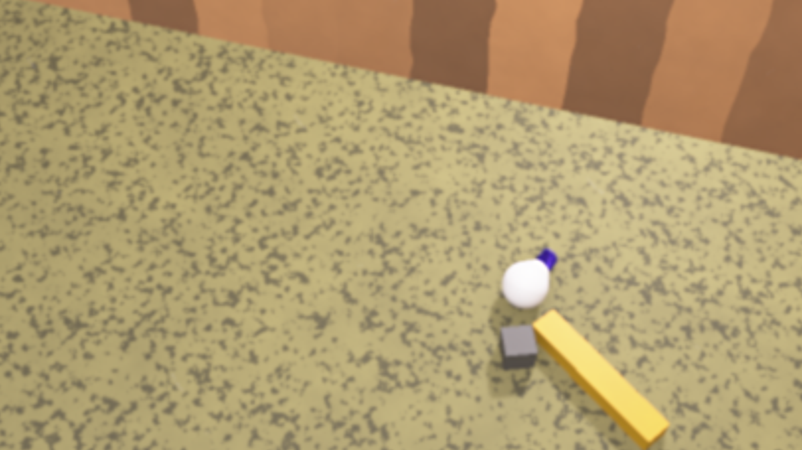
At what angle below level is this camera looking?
54°.
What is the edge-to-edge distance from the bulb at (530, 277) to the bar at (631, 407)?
1.2 centimeters.
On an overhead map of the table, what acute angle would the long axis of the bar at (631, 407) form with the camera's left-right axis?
52°.
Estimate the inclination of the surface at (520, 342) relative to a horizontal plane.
0°.
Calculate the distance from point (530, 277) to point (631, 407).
13.0 centimeters.
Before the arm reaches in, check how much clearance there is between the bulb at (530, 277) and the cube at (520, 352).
2.3 centimeters.
